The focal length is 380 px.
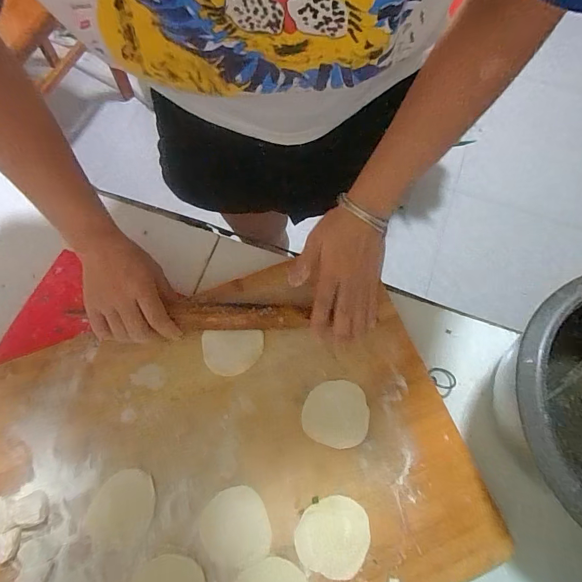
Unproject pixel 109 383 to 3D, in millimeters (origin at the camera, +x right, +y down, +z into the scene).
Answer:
(-199, 102, 407)

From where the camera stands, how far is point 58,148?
368mm

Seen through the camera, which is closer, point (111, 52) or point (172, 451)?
point (111, 52)

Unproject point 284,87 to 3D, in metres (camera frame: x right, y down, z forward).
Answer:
(-0.006, -0.163, 0.308)

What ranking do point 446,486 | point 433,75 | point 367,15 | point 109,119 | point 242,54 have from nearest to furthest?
1. point 367,15
2. point 242,54
3. point 433,75
4. point 446,486
5. point 109,119

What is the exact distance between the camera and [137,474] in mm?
379

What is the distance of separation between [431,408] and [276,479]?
0.180 metres

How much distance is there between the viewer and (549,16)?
297mm

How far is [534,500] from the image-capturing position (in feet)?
1.300

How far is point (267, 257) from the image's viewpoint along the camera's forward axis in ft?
1.629

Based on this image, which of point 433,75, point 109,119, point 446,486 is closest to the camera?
point 433,75

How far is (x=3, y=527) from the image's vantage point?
1.138ft

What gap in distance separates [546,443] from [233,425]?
0.284m

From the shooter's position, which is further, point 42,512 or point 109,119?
point 109,119

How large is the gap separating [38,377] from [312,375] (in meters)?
0.303

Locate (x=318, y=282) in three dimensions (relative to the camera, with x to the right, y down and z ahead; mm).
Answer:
(29, -8, 407)

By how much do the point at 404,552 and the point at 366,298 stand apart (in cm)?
25.1

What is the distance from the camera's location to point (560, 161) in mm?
1570

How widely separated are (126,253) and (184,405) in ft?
0.568

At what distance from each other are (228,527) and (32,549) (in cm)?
18.1

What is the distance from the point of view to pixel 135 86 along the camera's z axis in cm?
141.6

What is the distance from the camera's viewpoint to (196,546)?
0.361 m
